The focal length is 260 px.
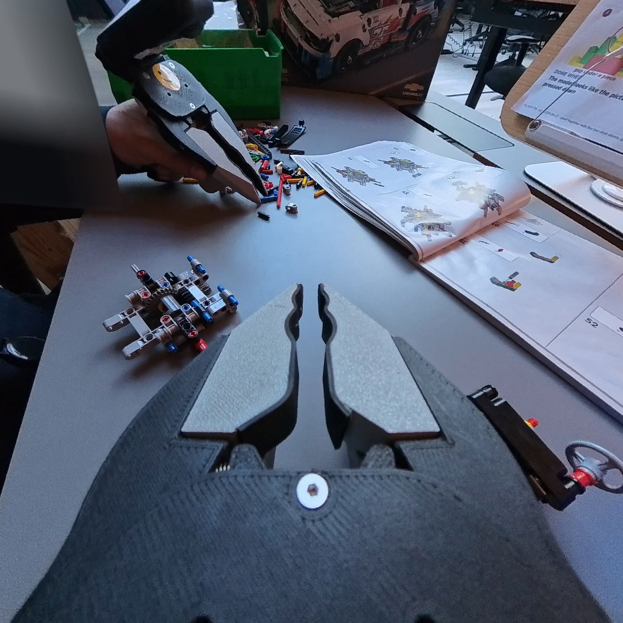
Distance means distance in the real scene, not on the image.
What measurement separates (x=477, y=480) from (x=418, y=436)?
14mm

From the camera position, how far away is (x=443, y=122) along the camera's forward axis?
0.541 meters

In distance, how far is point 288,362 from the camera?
8.4 cm

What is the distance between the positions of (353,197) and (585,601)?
348mm

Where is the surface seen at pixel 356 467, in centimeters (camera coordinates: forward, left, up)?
(15.6, -2.7, -9.3)

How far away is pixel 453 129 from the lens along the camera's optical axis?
51.9 cm

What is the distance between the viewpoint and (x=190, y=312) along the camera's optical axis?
203mm

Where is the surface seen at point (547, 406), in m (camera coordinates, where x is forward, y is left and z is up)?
(0.187, -0.169, -0.068)

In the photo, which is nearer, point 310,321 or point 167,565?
point 167,565

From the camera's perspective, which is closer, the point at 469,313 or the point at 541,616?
the point at 541,616

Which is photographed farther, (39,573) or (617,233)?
(617,233)

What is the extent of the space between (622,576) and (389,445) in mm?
189

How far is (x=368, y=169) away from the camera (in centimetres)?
39.4

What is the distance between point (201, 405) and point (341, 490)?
0.042 metres

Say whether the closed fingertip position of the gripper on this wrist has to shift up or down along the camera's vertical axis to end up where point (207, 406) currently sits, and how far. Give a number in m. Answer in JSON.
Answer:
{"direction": "down", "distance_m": 0.039}

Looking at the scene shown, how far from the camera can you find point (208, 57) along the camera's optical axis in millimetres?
427

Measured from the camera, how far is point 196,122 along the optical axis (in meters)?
0.300

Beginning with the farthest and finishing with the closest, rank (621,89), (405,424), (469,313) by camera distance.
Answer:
(621,89) > (469,313) > (405,424)

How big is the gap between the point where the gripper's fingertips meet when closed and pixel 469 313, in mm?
167

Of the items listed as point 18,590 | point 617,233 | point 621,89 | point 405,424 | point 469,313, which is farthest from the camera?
point 617,233

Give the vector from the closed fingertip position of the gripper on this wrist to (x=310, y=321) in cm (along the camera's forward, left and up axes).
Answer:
(7.5, 0.0, -2.3)

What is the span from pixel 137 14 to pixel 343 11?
55.5 cm

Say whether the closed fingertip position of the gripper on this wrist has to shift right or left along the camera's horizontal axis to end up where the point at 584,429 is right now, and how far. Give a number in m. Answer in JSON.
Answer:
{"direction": "right", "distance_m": 0.186}

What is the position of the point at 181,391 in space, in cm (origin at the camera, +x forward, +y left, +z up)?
(7.4, 3.7, -2.3)

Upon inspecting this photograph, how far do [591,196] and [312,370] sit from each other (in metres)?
0.470

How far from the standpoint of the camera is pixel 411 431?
0.065 m

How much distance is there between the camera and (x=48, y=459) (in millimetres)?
160
